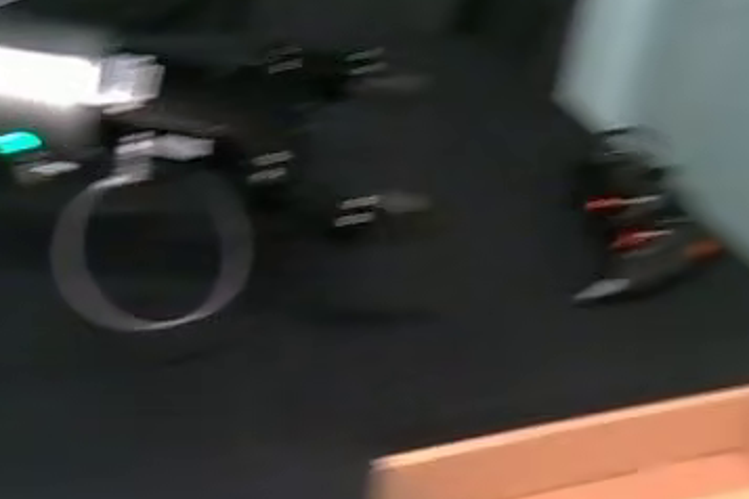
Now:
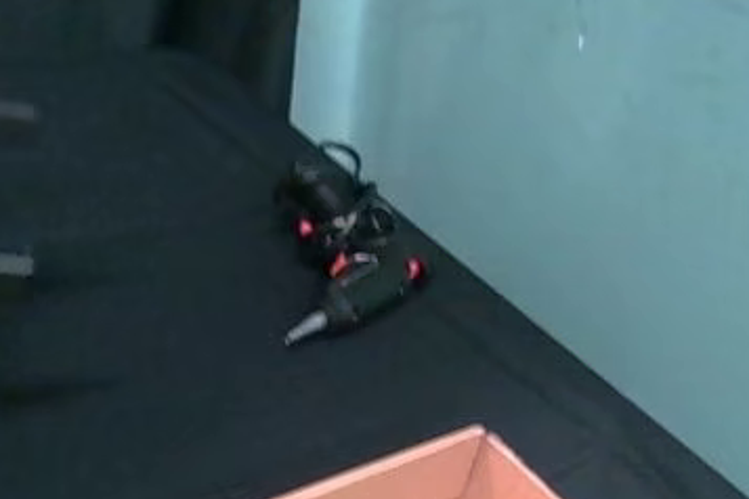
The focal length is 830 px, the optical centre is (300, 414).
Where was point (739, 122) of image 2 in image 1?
out of view
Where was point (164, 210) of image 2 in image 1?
[469, 180]
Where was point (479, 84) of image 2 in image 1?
out of view
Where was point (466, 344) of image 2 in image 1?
[747, 321]
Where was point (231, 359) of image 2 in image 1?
[533, 310]
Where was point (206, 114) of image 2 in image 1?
[501, 98]
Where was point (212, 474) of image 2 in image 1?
[521, 399]
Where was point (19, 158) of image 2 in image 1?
[345, 127]
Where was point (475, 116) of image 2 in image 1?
out of view
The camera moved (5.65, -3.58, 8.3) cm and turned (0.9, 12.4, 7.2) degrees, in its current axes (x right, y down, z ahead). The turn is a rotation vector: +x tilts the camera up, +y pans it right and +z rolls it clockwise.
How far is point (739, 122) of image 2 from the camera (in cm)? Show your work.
Match in image 1: out of view, so can't triangulate
Depth by eye ≈ 63.5 cm
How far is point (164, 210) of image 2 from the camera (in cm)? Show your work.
Match in image 1: (469, 180)
Lens distortion: small
Corrected for the turn = (469, 180) rotated by (-0.9, -12.4, -7.2) degrees = (258, 190)
Disparity in x = 258 − 164 = 94 px
Pixels from centre = 258 − 300 = -42 px
Depth = (focal length × move right − pixels from centre × move ahead) / disparity = (830 × 5.65 − (-42) × 8.3) / 94 = (4689.5 − (-348.6)) / 94 = 5038.1 / 94 = 53.6 cm
